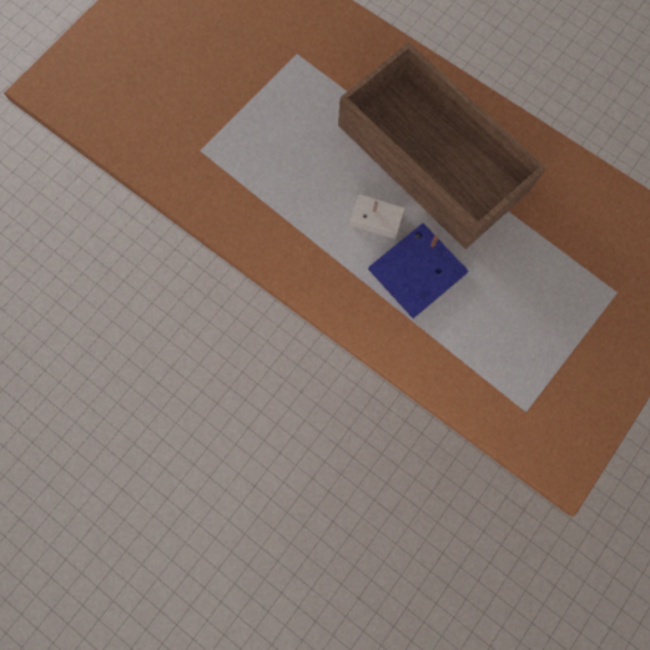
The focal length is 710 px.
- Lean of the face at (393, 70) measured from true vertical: 0°
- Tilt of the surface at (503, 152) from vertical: 0°
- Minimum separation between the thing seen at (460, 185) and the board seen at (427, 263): 23 mm
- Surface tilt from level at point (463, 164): 0°
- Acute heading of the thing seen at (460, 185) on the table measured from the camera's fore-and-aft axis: 47°
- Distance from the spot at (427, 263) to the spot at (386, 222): 92 mm
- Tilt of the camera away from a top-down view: 14°
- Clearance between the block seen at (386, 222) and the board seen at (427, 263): 11 mm
